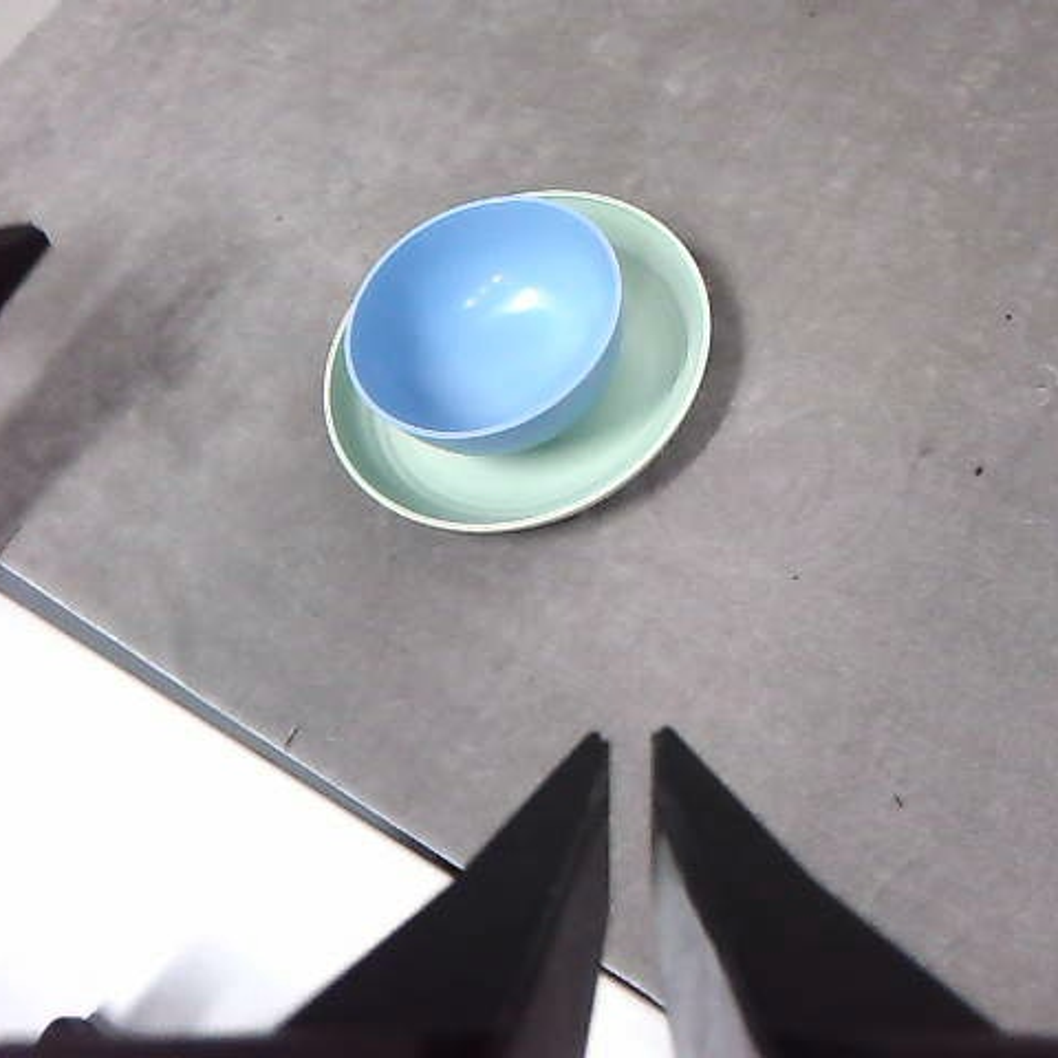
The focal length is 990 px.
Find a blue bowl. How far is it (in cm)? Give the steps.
Position in the image: (483, 329)
Opposite edges: (351, 325), (616, 325)
Apparent span = 616 - 351 = 265 px
Real span: about 12.7 cm
Depth = focal length * real span / apparent span = 990 * 12.7 / 265 = 47.4 cm
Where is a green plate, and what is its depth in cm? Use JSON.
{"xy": [435, 486], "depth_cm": 49.7}
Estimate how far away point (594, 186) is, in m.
0.56
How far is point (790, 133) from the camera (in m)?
0.54
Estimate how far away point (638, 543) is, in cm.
45.7
